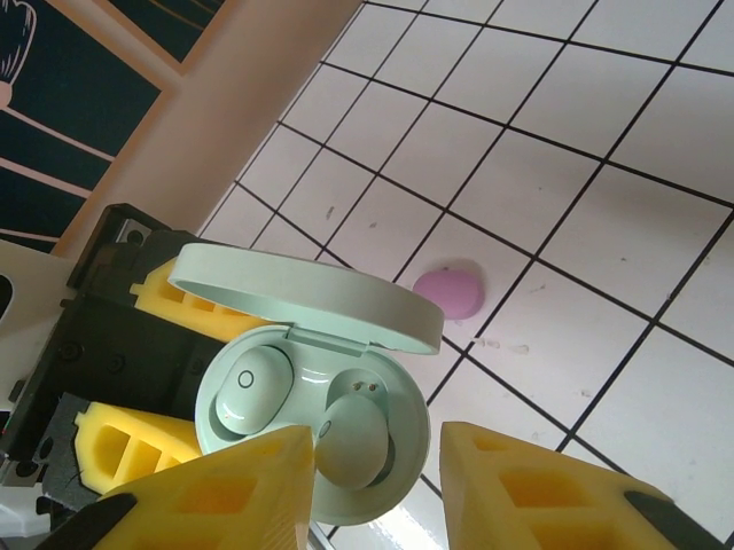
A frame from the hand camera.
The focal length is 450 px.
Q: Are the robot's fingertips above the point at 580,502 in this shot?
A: Yes.
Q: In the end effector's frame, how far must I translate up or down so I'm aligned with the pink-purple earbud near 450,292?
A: Down by 4.6 inches.
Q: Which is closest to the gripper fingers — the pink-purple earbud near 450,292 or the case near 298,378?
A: The case.
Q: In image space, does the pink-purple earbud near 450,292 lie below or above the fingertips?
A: Above.
